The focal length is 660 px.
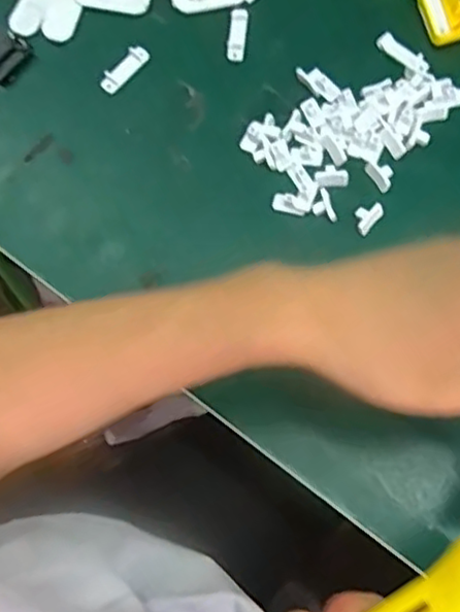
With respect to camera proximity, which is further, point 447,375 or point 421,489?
point 421,489

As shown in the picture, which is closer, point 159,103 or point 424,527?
point 424,527

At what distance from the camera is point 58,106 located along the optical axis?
17.88 inches

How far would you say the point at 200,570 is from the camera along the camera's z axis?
18.39 inches

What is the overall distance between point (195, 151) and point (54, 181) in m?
0.089

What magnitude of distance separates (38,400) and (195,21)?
0.953ft

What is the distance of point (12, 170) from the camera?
1.465ft

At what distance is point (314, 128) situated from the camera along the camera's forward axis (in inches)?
16.72

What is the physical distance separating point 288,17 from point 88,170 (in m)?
0.171

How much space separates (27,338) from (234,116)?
20.9 cm

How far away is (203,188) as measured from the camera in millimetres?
428

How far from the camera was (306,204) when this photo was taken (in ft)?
1.340

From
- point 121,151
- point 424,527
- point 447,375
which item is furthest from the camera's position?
point 121,151

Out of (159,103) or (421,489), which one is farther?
(159,103)

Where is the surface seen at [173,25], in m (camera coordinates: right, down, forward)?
(-0.034, -0.184, 0.466)

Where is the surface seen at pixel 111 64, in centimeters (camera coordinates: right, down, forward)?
(-7.3, -15.4, 45.6)

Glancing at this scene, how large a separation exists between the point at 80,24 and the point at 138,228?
0.498 ft

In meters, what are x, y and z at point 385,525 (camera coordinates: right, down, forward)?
(0.086, 0.122, 0.351)

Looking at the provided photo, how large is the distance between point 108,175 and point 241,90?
0.336ft

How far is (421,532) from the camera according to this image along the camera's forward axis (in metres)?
0.348

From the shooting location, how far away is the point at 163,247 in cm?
41.9

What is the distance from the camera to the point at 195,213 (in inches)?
16.65

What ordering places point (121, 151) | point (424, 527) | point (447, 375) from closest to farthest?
point (447, 375) < point (424, 527) < point (121, 151)
